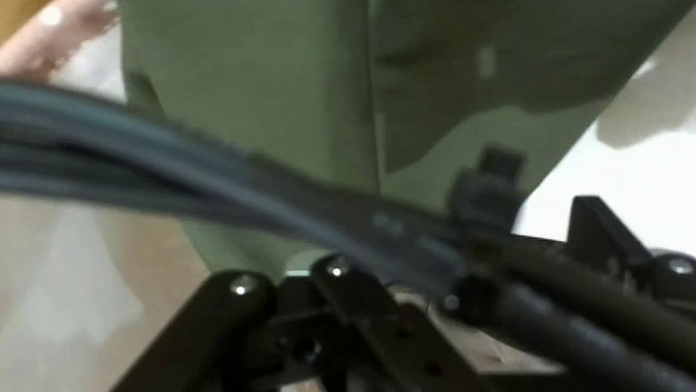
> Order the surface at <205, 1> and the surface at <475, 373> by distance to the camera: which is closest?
the surface at <475, 373>
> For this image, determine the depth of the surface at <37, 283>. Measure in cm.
about 23.0 cm
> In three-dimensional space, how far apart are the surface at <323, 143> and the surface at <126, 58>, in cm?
about 6.6 cm
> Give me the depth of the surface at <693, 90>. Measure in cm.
about 18.1 cm
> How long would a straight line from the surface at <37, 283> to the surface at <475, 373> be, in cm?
about 19.6 cm
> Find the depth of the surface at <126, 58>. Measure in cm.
about 18.5 cm
